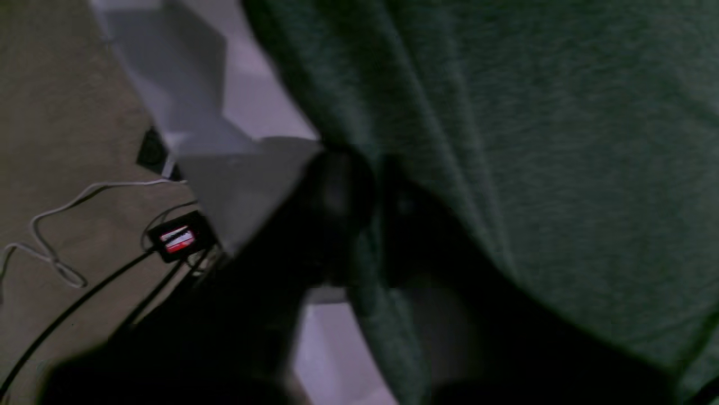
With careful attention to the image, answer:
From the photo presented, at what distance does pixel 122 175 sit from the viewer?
801mm

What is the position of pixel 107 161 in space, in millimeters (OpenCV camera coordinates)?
(-652, -106, 787)

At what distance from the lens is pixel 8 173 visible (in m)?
0.766

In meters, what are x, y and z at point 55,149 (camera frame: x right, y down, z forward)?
(-0.768, -0.135, 0.764)

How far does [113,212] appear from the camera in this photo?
82.4 cm

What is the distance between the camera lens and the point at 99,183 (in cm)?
80.0

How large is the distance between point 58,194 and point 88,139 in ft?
0.583

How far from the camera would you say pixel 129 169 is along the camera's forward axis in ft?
2.620

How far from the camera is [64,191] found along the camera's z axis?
796 mm

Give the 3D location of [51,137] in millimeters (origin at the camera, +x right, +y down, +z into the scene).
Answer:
(-769, -163, 755)

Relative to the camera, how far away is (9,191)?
77.8cm

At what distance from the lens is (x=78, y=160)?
77.8 centimetres

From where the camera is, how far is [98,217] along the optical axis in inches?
32.44
